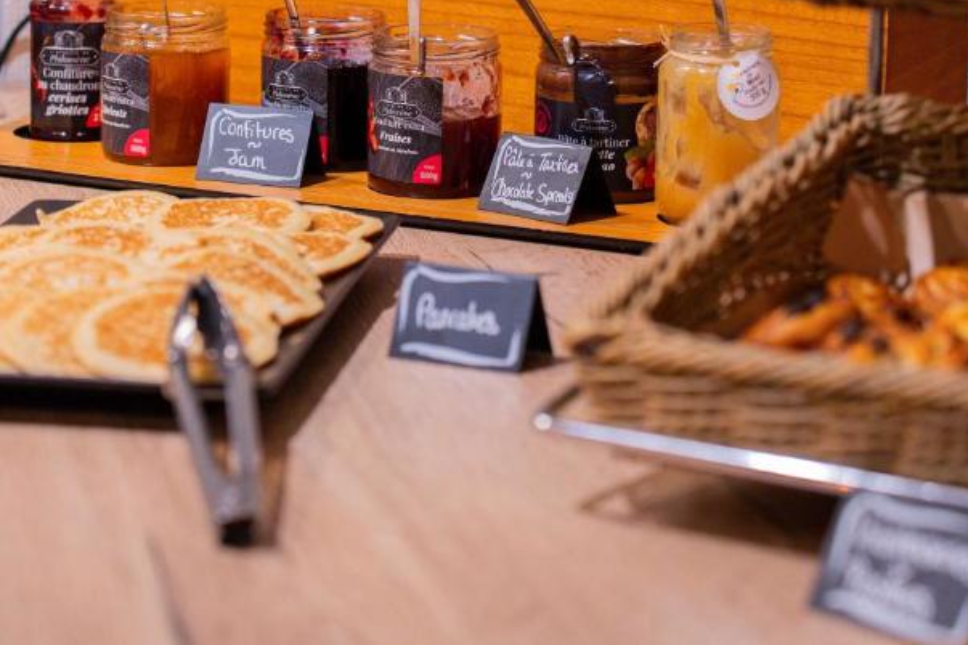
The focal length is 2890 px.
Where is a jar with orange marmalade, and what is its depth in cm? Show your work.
Position in the image: (711, 113)
Opposite edges: (675, 222), (740, 26)
Size in pixels = √((740 − 675)² + (222 − 26)²) = 206 px
Actual size ≈ 13.5 cm
Depth = focal length × actual size ÷ size in pixels = 2890 × 13.5 ÷ 206 = 189.4 cm
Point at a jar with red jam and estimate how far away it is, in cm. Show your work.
Position in the image: (432, 113)
Opposite edges: (419, 194), (447, 32)
Size in pixels = √((447 − 419)² + (194 − 32)²) = 164 px
Actual size ≈ 11.2 cm
Depth = focal length × actual size ÷ size in pixels = 2890 × 11.2 ÷ 164 = 197.4 cm
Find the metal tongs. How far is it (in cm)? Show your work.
Position in the image: (239, 414)
Opposite edges: (198, 283), (243, 546)
Size in pixels = √((243 − 198)² + (546 − 283)²) = 267 px
Actual size ≈ 14.1 cm
Depth = focal length × actual size ÷ size in pixels = 2890 × 14.1 ÷ 267 = 152.6 cm
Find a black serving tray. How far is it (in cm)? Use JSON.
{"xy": [71, 387], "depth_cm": 159.5}
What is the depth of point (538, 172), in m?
1.938
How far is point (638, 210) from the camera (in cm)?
196.4
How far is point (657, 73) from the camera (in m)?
1.950
